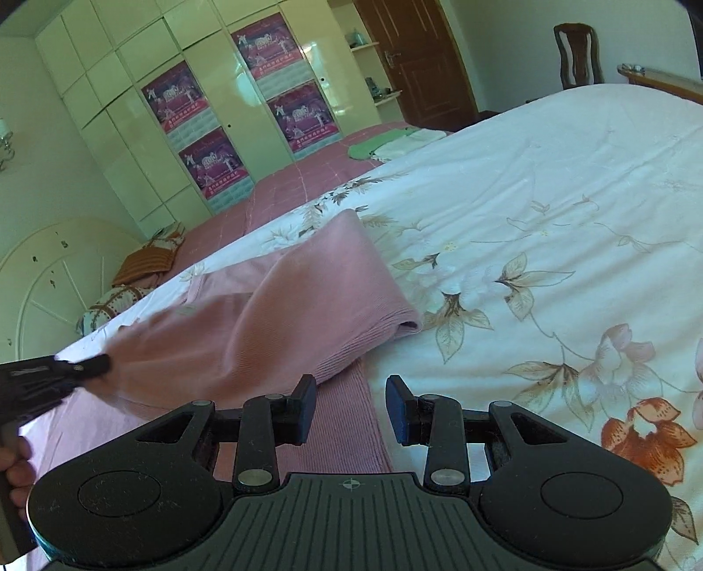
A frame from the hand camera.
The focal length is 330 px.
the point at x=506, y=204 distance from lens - 0.266m
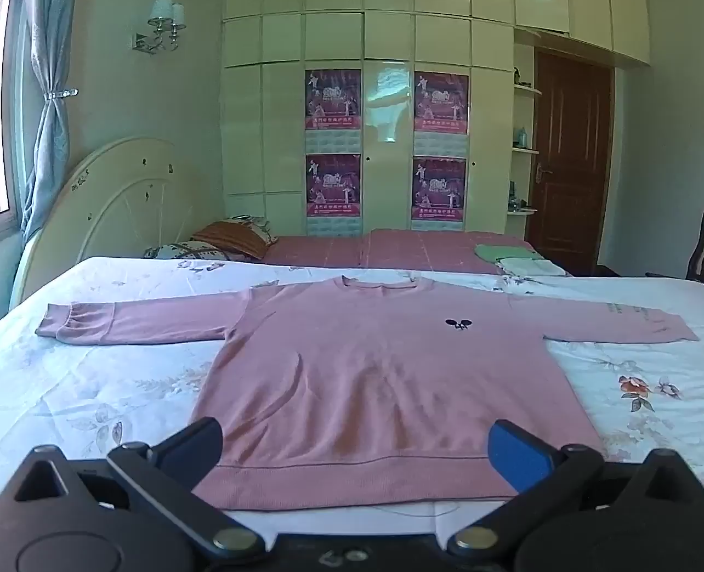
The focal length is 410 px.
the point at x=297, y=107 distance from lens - 2.628m
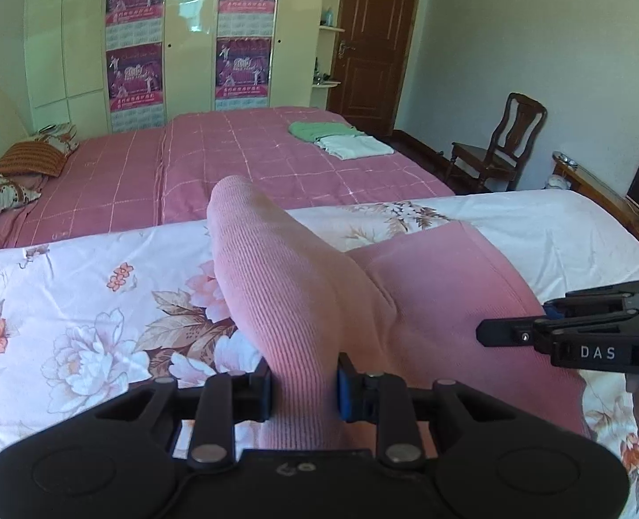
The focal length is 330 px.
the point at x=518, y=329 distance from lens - 0.173m
